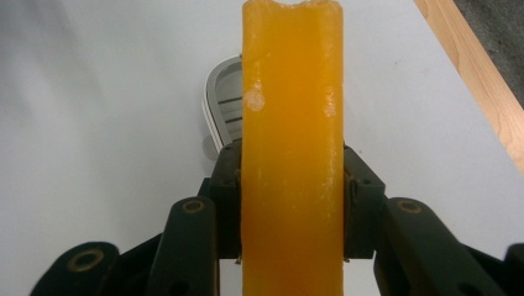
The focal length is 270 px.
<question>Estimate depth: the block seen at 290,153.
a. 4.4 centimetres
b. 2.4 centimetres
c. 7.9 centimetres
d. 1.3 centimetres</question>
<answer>c. 7.9 centimetres</answer>
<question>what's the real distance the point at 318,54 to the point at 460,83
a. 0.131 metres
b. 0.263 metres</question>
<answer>b. 0.263 metres</answer>
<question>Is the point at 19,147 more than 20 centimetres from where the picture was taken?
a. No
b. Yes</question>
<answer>b. Yes</answer>
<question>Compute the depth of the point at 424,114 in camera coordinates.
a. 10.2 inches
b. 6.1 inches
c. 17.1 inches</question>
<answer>a. 10.2 inches</answer>
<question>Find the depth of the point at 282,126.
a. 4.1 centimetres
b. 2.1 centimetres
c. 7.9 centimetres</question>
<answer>c. 7.9 centimetres</answer>
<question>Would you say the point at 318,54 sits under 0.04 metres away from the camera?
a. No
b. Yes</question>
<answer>a. No</answer>
